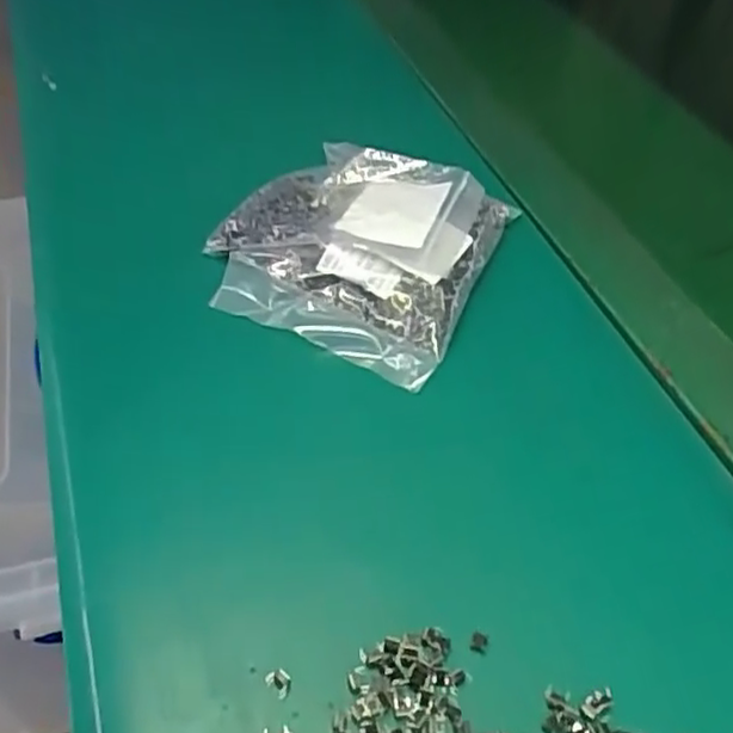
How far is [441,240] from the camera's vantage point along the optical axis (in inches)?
16.93

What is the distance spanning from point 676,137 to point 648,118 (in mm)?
46

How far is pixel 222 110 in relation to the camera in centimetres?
67.9

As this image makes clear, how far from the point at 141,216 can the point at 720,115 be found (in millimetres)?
783

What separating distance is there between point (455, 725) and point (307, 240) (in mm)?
255

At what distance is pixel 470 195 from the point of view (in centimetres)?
46.3

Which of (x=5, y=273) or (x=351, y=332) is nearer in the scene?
(x=351, y=332)

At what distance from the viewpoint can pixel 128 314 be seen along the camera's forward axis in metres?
1.03

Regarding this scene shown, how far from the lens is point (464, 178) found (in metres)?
0.47

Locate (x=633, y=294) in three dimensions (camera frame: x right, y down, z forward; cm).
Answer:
(14.7, -4.0, 43.1)

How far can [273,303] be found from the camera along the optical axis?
16.73 inches

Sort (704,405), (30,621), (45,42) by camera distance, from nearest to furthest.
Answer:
(704,405)
(30,621)
(45,42)

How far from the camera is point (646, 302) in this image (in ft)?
1.40

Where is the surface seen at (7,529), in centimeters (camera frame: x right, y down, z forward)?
(-33.5, 15.2, 73.0)

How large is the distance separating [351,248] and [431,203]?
5.7 cm

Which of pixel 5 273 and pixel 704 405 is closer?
pixel 704 405

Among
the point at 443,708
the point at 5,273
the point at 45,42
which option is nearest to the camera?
the point at 443,708

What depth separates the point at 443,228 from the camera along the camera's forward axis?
1.431 feet

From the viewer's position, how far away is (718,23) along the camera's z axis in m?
1.00

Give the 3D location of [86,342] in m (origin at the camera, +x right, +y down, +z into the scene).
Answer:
(-0.367, -0.032, 1.026)

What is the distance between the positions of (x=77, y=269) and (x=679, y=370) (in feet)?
2.71

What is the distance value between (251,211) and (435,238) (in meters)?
0.11

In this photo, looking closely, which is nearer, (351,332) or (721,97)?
(351,332)
